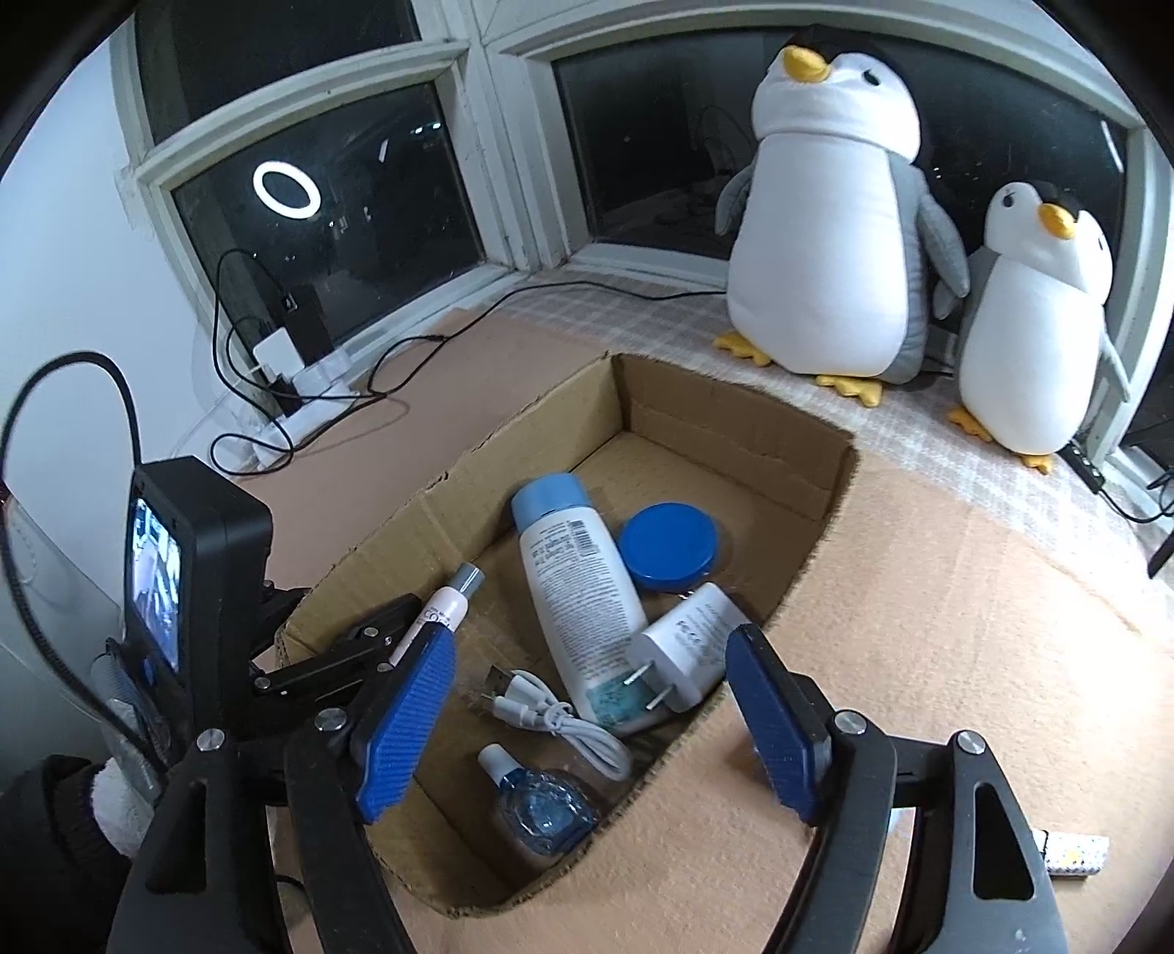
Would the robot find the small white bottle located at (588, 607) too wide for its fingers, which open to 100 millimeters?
no
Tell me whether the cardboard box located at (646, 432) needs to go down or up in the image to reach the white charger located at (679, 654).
down
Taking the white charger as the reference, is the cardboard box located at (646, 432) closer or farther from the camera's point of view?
farther
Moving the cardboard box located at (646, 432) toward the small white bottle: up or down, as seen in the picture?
down
